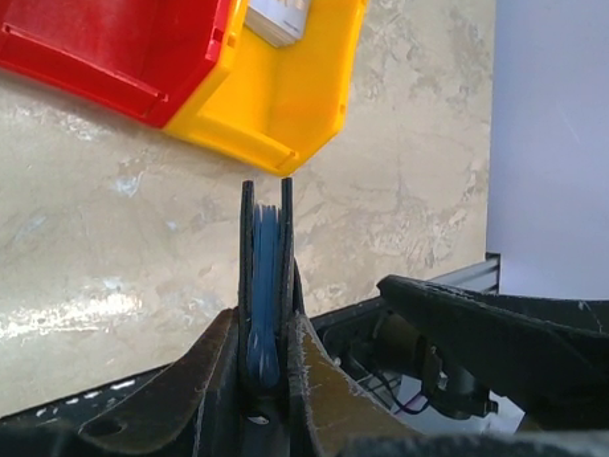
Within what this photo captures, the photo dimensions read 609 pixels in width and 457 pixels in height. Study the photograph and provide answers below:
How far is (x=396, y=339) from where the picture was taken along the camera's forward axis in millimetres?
545

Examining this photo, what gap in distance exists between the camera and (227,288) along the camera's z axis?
433mm

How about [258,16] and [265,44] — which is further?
[265,44]

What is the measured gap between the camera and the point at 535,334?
6.81 inches

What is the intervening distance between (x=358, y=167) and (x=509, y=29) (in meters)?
0.37

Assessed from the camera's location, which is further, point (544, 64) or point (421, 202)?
point (544, 64)

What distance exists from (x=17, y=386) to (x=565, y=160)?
2.245 ft

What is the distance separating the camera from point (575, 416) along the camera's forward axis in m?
0.18

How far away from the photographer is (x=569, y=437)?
0.03 meters

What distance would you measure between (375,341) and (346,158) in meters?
0.20

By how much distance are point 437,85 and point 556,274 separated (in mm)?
323

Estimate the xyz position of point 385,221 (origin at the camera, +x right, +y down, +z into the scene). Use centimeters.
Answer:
(9.1, -0.7, 58.5)

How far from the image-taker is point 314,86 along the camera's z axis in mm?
415

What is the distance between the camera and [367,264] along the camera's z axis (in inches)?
22.35

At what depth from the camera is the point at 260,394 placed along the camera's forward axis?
4.76 inches

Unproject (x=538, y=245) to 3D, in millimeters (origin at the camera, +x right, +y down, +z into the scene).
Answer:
(335, 25, 743)

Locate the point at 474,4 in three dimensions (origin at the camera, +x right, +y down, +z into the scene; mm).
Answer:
(223, -293, 680)

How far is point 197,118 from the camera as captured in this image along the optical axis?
344 mm

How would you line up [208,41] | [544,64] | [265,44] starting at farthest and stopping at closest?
[544,64], [265,44], [208,41]

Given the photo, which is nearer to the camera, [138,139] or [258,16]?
[138,139]

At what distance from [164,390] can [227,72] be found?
0.26m

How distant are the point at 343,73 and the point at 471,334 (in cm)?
26.1

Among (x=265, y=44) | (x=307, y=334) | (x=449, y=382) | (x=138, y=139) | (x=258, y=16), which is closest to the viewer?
(x=307, y=334)
